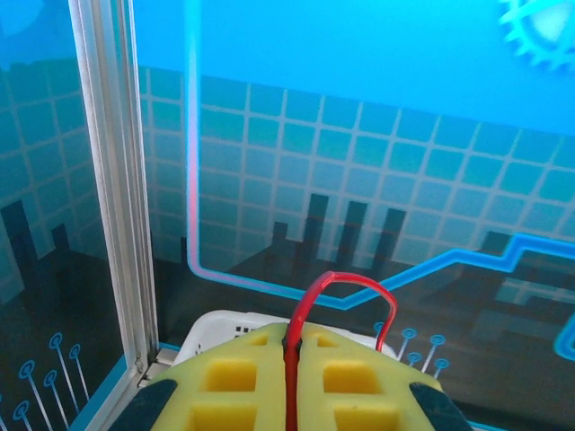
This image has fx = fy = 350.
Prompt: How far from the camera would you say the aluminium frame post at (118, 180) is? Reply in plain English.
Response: It's 39.8 centimetres away.

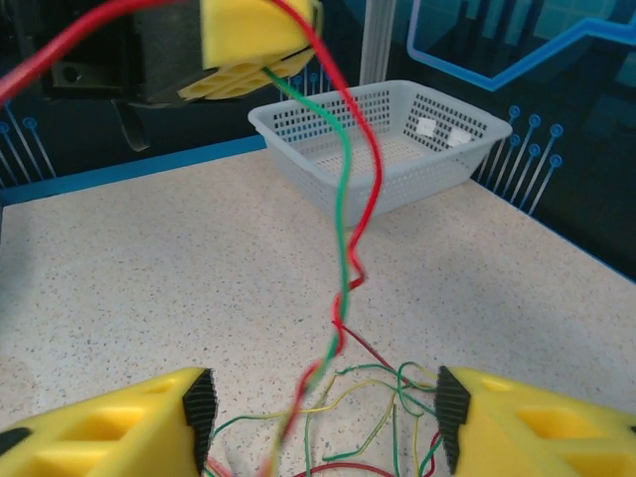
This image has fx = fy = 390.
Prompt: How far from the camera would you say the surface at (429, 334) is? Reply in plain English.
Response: It's 42.4 centimetres away.

